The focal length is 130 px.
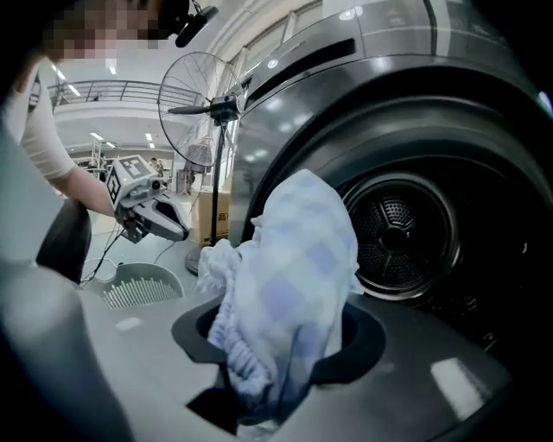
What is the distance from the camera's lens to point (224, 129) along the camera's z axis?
0.643 m

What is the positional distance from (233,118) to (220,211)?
27.49 inches

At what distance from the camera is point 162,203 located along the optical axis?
0.198 m

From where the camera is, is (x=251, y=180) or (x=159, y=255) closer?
(x=251, y=180)

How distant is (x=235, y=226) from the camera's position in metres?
0.223

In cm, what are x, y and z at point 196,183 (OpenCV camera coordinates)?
(-219.2, -106.8, 316.1)

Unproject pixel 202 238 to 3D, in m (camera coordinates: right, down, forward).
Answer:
(-0.614, 0.136, 0.991)

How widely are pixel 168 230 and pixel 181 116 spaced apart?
4.959 m

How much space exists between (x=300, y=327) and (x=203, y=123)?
13.757ft

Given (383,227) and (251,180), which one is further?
(383,227)

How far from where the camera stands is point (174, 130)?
337.8 centimetres

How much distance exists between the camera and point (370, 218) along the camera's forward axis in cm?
44.1

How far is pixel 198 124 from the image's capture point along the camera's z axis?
2747 mm

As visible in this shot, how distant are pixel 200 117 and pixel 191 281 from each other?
13.046 ft

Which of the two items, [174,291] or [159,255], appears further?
[159,255]

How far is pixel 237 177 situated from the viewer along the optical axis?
0.199 m

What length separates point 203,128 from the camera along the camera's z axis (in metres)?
2.725
